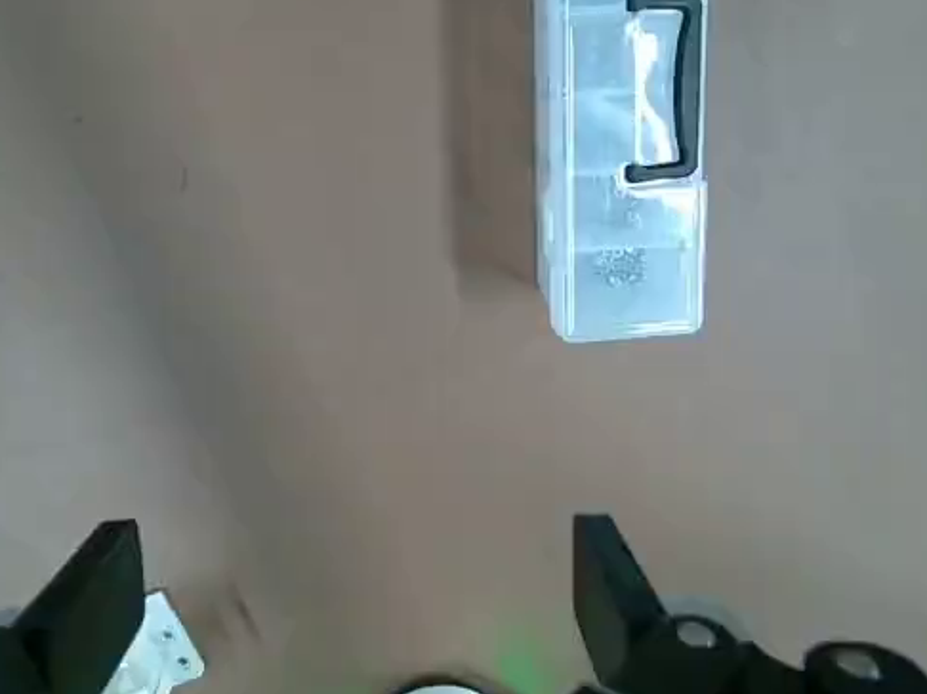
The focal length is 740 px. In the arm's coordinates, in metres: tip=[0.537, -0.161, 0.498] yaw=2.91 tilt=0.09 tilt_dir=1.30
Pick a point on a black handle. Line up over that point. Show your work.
Black handle: at (689, 50)
Spot straight below the gripper: (399, 209)
Error right in the picture ≈ 0.197 m
Error up in the picture ≈ 0.123 m
Picture right, in the arm's axes = (cos(yaw), sin(yaw)) = (cos(2.91), sin(2.91)) = (-0.973, 0.230)
Picture up, in the arm's axes = (-sin(yaw), cos(yaw)) = (-0.230, -0.973)
Move = error right · picture right + error up · picture up = 0.197 · (-0.973, 0.230) + 0.123 · (-0.230, -0.973) = (-0.220, -0.074) m
New position = tip + move = (0.537, -0.161) + (-0.220, -0.074) = (0.317, -0.235) m
Length of the move = √((-0.220)² + (-0.074)²) = 0.232 m
Lined up before the move (within 0.02 m)? 0.232 ≥ 0.02, so no
